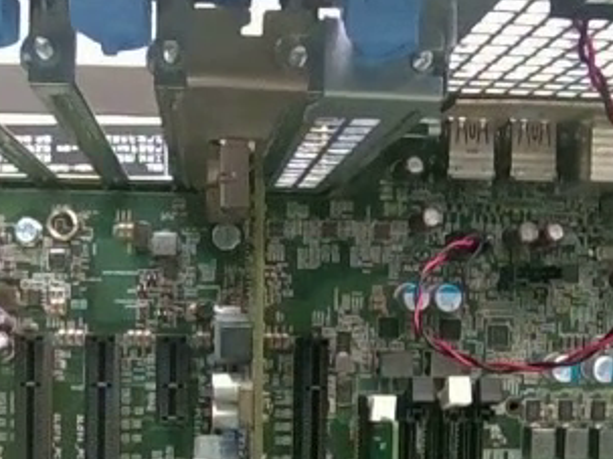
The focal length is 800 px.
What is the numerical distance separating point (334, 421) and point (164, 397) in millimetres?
51

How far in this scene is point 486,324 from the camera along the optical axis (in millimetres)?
245

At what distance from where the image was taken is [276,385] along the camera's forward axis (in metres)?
0.235

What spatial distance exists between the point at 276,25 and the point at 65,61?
0.034m

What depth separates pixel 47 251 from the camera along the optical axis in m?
0.231

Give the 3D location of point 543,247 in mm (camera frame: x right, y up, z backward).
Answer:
(71, -6, -247)

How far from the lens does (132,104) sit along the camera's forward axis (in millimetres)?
152

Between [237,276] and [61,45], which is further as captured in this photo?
[237,276]

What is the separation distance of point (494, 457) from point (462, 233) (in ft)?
0.225

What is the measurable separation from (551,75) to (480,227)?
0.060m

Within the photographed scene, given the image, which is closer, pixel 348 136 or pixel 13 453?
pixel 348 136

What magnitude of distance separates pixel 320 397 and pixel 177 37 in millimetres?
136

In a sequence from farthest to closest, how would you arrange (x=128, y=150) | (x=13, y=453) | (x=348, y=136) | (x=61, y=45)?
(x=13, y=453) → (x=128, y=150) → (x=348, y=136) → (x=61, y=45)

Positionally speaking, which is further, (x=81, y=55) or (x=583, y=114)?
(x=583, y=114)

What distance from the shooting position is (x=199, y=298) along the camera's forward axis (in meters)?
0.235

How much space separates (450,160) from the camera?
0.764 feet

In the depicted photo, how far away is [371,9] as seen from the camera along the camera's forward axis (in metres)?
0.121

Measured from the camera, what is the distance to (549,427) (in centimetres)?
24.4

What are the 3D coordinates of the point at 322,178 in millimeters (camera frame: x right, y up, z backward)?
(4, 13, -213)

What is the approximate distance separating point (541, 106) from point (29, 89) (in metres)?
0.136

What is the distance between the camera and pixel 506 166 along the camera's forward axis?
23.8 cm

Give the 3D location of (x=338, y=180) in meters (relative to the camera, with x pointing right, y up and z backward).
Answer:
(0.008, 0.013, -0.220)

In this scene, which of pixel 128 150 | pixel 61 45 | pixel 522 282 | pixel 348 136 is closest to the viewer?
pixel 61 45
